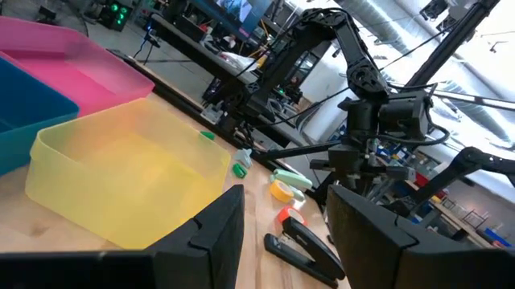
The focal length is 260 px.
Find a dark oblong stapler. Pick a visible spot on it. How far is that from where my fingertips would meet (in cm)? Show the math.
Where the fingertips would meet: at (283, 193), depth ≈ 11.0 cm
Dark oblong stapler: at (323, 267), depth ≈ 44.7 cm
Forward = object depth - fingertip depth = 44.7 - 11.0 = 33.7 cm
Right of the fingertips ≈ 10.0 cm
Down from the fingertips ≈ 18.9 cm
Straight-line distance = sqrt(forward^2 + right^2 + down^2) = sqrt(33.7^2 + 10.0^2 + 18.9^2) = 39.9 cm
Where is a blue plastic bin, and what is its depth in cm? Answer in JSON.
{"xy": [36, 107], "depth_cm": 30.9}
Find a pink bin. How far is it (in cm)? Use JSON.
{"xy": [47, 49], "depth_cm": 47.0}
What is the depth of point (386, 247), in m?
0.065
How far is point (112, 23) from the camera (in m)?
3.939
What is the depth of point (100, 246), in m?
0.252
